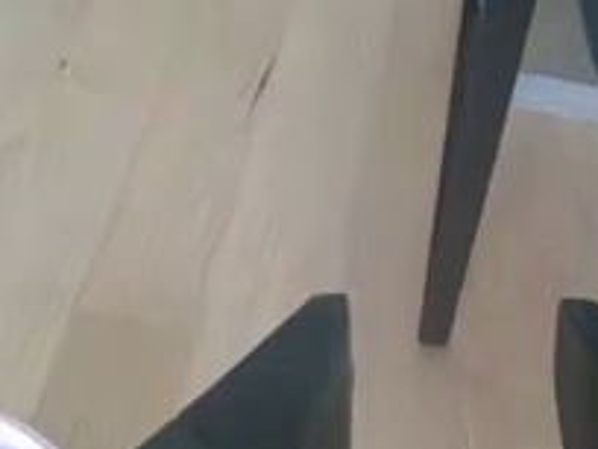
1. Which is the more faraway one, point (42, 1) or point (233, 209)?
Point (42, 1)
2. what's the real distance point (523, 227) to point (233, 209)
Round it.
12cm
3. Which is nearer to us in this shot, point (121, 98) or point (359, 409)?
Point (359, 409)
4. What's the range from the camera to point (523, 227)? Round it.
39cm
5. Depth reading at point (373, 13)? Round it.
46cm
